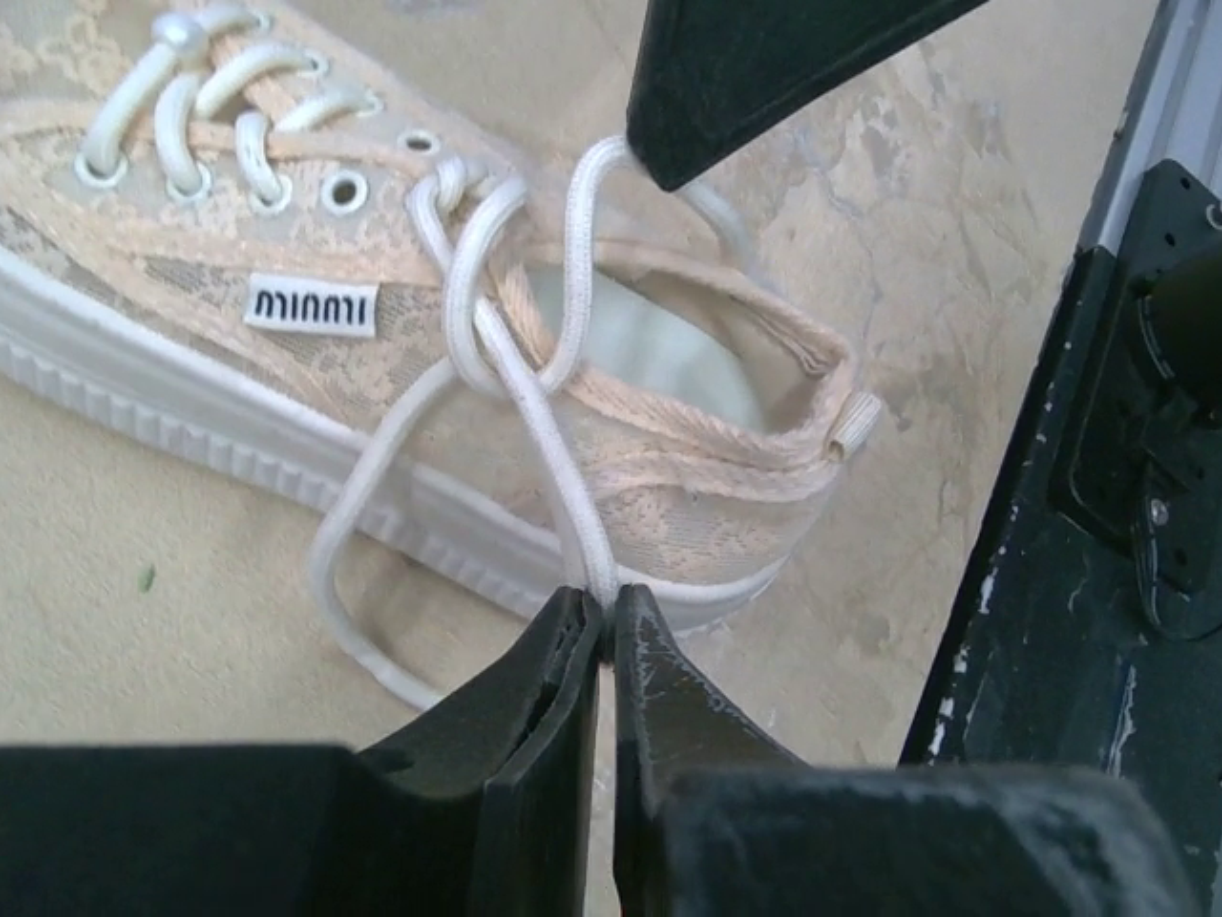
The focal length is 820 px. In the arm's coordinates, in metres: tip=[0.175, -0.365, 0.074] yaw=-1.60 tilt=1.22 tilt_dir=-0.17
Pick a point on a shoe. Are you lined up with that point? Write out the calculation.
Shoe: pixel (157, 195)
Going straight down, the gripper lands at: (524, 651)
Gap right in the image ≈ -0.088 m
Gap up in the image ≈ 0.070 m
Image right, in the arm's axes = (cos(yaw), sin(yaw)) = (cos(-1.60), sin(-1.60)) = (-0.029, -1.000)
Image up, in the arm's axes = (-sin(yaw), cos(yaw)) = (1.000, -0.029)
Move = gap right × image right + gap up × image up = -0.088 × (-0.029, -1.000) + 0.070 × (1.000, -0.029) = (0.073, 0.086) m
Goal = tip + move = (0.175, -0.365) + (0.073, 0.086) = (0.248, -0.279) m
Length of the move = √(0.073² + 0.086²) = 0.113 m
Lined up (within 0.02 m)? 0.113 ≥ 0.02, so no
